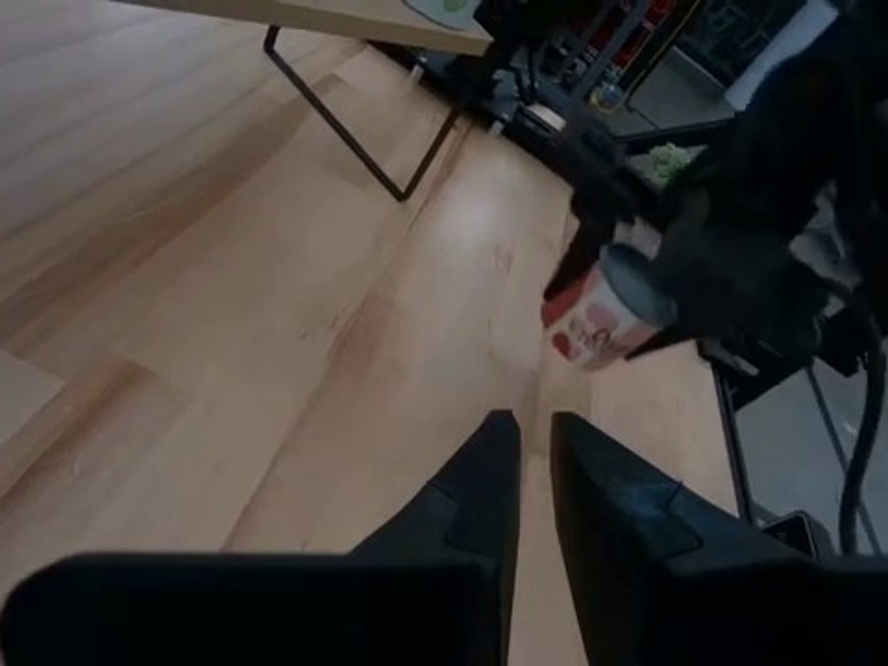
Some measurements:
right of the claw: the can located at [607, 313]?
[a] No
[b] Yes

[b] Yes

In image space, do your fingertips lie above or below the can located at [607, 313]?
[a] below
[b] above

[a] below

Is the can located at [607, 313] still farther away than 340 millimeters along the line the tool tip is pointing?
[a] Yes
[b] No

[b] No

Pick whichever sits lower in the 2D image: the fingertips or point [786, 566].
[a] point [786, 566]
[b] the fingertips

[a] point [786, 566]

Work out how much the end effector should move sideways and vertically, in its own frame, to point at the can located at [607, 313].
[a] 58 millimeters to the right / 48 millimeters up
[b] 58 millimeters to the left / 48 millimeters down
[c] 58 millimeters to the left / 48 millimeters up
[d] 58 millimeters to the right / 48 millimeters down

[d] 58 millimeters to the right / 48 millimeters down

